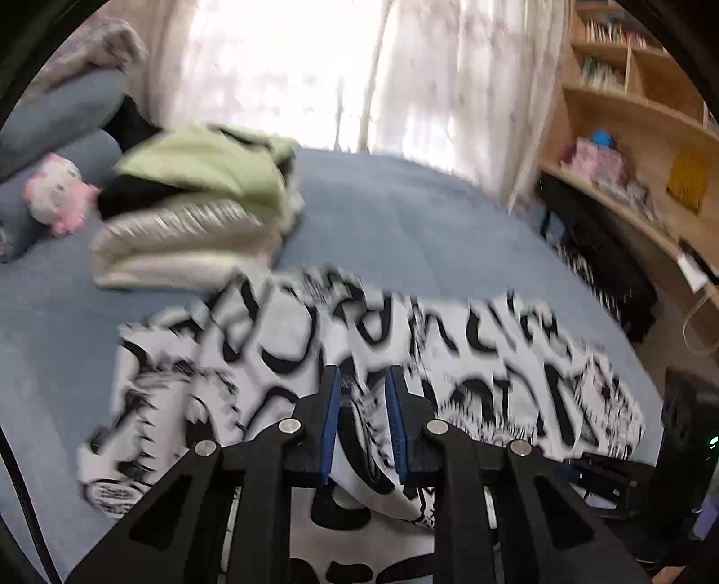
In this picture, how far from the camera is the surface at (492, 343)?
0.280 m
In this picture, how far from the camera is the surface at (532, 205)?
1.110 m
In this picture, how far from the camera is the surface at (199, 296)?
0.280 m
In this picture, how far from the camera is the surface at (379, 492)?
0.144 m
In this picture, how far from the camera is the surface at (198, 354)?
0.209 m
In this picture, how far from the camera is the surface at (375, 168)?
0.880 m
